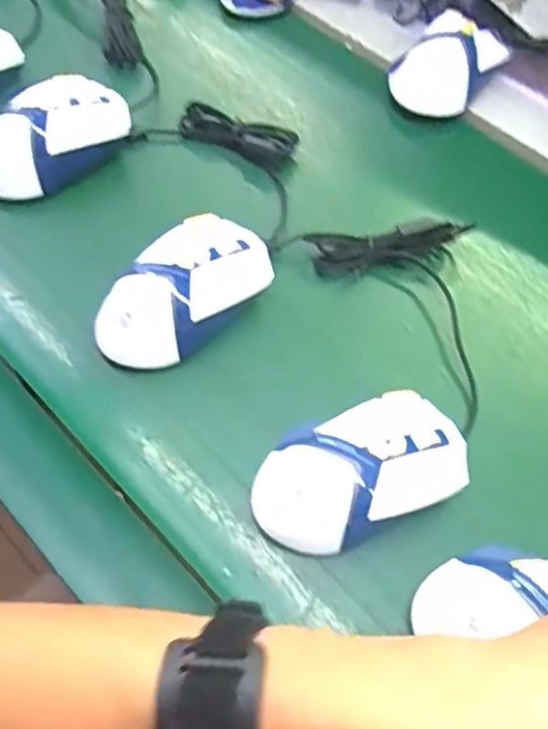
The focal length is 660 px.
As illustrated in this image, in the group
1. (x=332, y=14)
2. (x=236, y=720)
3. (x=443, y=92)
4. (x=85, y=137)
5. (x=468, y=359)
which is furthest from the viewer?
(x=332, y=14)

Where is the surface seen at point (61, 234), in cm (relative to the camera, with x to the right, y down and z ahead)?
(-16.3, -10.0, 50.0)

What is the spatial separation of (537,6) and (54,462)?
1.666 feet

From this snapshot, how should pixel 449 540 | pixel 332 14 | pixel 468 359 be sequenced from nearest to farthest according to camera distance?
pixel 449 540, pixel 468 359, pixel 332 14

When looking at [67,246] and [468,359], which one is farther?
[67,246]

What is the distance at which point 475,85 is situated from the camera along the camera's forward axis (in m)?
0.56

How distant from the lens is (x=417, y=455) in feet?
1.17

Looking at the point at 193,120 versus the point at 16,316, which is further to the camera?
the point at 193,120

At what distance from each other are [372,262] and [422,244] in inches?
1.49

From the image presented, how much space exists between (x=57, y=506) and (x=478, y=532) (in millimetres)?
248

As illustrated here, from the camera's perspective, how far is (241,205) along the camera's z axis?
0.54m

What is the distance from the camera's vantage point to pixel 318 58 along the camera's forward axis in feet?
1.95

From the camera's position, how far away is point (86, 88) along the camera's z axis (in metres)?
0.51

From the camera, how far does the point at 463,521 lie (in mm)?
370

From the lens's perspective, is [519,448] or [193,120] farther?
[193,120]

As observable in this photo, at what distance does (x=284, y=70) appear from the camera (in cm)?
58.1

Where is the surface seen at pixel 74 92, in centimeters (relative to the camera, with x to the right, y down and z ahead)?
(-15.3, -20.8, 50.3)

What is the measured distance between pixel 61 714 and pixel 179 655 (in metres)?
0.05

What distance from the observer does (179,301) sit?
400mm

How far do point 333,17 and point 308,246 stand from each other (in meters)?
0.31

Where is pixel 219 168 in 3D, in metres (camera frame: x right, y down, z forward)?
(-0.044, -0.157, 0.528)

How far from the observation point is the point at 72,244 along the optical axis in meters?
0.50

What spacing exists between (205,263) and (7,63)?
30.9cm
